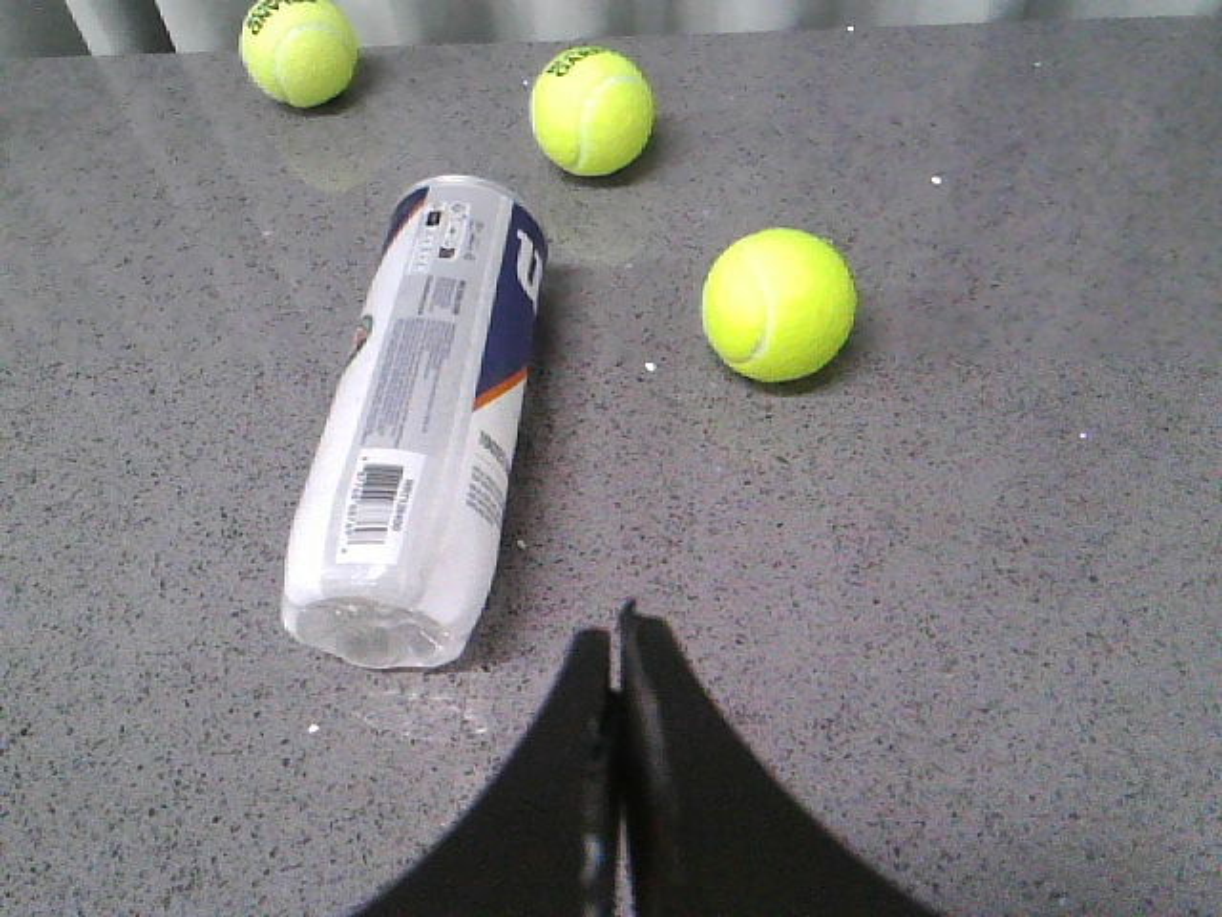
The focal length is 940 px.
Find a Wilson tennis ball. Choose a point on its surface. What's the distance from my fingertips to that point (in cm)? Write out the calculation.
Where the fingertips would meet: at (629, 694), depth ~ 11.7 cm
Wilson tennis ball: at (298, 46), depth ~ 55.9 cm
Forward = object depth - fingertip depth = 55.9 - 11.7 = 44.2 cm
Right of the fingertips ~ -18.4 cm
Down from the fingertips ~ -26.2 cm
Distance = sqrt(forward**2 + right**2 + down**2) = sqrt(44.2**2 + (-18.4)**2 + (-26.2)**2) = 54.6 cm
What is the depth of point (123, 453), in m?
0.433
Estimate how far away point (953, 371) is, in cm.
43.3
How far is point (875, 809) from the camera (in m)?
0.313
